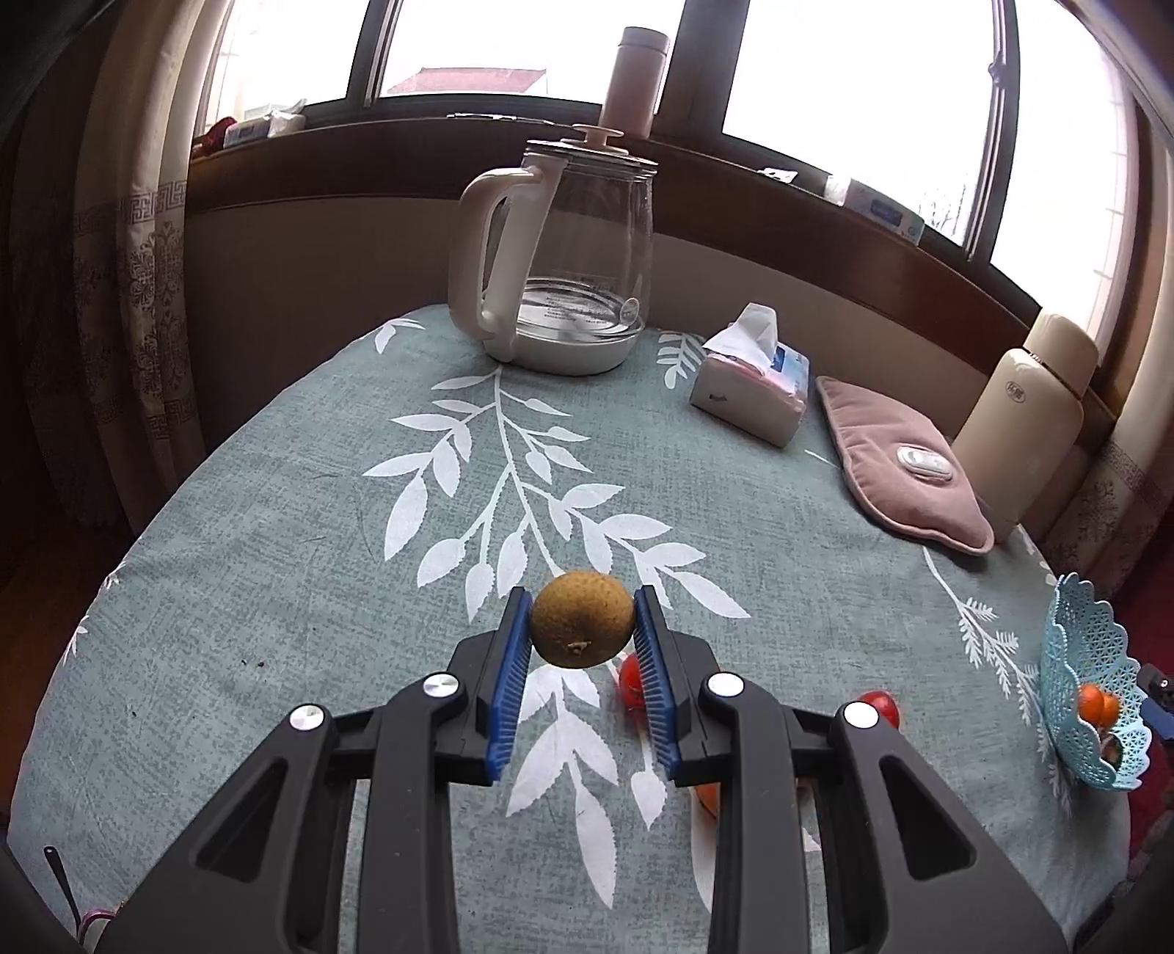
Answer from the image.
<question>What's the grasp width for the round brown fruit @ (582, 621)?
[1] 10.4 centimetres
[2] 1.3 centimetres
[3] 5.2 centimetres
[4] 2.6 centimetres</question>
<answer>[4] 2.6 centimetres</answer>
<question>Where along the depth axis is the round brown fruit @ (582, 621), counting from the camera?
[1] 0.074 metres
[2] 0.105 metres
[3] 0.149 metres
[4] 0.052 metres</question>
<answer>[2] 0.105 metres</answer>
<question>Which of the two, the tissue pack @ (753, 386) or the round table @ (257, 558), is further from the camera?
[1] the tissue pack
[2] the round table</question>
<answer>[1] the tissue pack</answer>
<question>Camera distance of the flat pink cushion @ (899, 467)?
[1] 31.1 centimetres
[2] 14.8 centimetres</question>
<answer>[1] 31.1 centimetres</answer>
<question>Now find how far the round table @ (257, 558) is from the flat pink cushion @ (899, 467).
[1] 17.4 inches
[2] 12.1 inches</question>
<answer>[1] 17.4 inches</answer>
